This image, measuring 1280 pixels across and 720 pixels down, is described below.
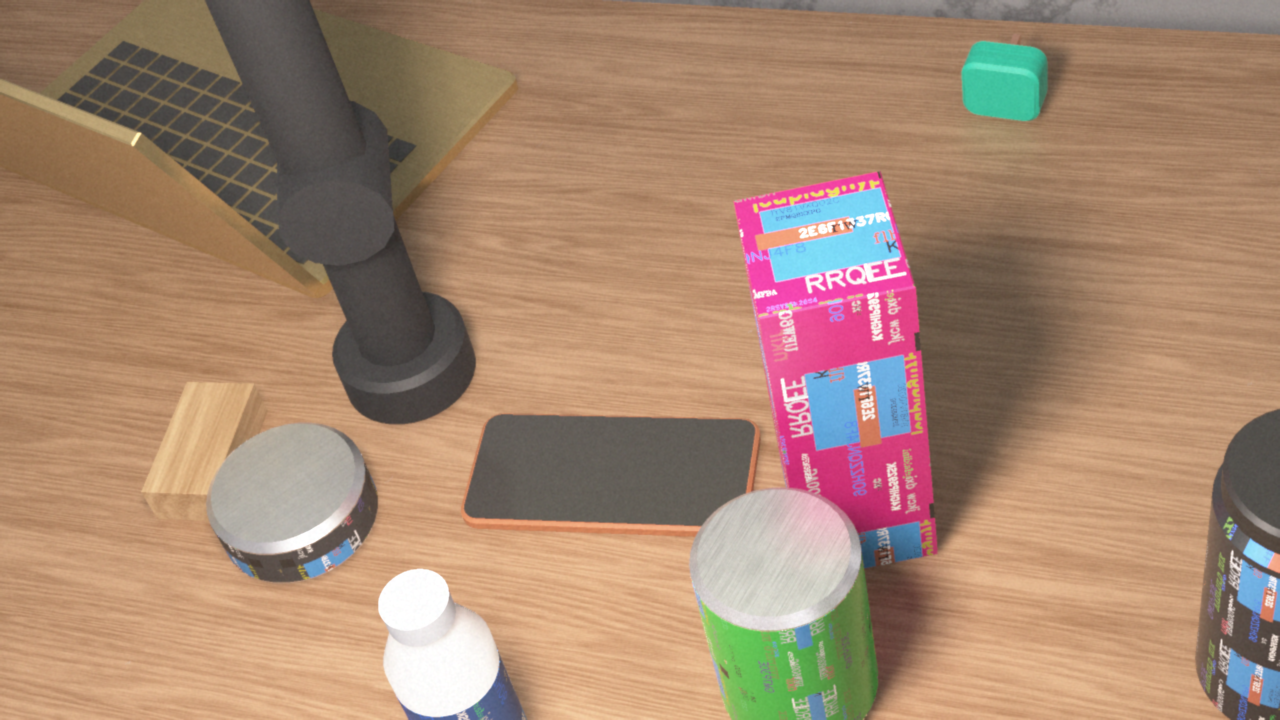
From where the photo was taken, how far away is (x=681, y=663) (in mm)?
899

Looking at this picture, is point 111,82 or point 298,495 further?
point 111,82

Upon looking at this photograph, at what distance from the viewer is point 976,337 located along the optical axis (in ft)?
3.284

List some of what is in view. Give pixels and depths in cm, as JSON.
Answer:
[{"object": "can", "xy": [292, 502], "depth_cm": 95.9}, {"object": "bottle", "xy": [442, 654], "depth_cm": 78.9}]

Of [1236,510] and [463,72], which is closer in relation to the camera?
[1236,510]

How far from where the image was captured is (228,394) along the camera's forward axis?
1031mm

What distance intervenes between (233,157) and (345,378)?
0.238 m

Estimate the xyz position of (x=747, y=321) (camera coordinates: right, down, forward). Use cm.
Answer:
(6.0, -2.1, 103.6)

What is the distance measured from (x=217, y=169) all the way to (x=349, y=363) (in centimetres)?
22.8

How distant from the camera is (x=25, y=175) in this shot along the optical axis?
1.219 m

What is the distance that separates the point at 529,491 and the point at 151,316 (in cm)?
29.2

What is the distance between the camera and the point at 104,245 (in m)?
1.168

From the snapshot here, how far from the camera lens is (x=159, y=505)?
1.003m

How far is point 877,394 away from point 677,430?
0.608 feet

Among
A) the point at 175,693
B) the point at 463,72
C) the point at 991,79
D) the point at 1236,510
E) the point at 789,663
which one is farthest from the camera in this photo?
the point at 463,72

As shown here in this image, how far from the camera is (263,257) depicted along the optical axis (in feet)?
3.471

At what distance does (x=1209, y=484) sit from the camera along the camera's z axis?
36.03 inches

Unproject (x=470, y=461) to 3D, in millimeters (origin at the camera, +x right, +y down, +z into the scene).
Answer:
(-91, 54, 1003)
